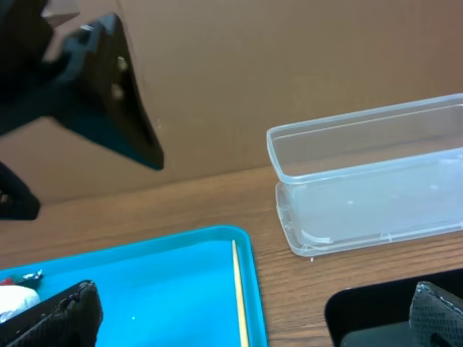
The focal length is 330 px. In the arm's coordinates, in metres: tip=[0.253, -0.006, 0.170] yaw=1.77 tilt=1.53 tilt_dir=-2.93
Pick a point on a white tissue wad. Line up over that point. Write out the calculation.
White tissue wad: at (3, 301)
Going straight down, the gripper lands: below the image
Offset right in the image ≈ -0.307 m
Offset up in the image ≈ 0.182 m
Image right, in the arm's axes = (cos(yaw), sin(yaw)) = (cos(1.77), sin(1.77)) = (-0.198, 0.980)
Image up, in the arm's axes = (-sin(yaw), cos(yaw)) = (-0.980, -0.198)
Move = offset right * image right + offset up * image up = -0.307 * (-0.198, 0.980) + 0.182 * (-0.980, -0.198) = (-0.118, -0.337) m
New position = tip + move = (0.253, -0.006) + (-0.118, -0.337) = (0.135, -0.343) m
Length of the move = sqrt((-0.118)^2 + (-0.337)^2) = 0.357 m
Lined up before moving (within 0.02 m)? 0.357 >= 0.02, so no
